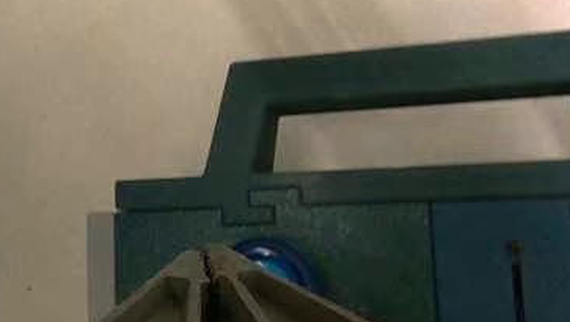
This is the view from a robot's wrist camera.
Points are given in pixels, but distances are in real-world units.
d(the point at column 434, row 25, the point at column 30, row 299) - 23 centimetres
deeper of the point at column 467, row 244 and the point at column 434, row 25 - the point at column 434, row 25
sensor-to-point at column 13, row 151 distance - 32 centimetres
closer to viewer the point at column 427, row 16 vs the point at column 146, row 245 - the point at column 146, row 245
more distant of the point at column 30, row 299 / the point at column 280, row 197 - the point at column 30, row 299
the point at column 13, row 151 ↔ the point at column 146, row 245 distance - 14 centimetres
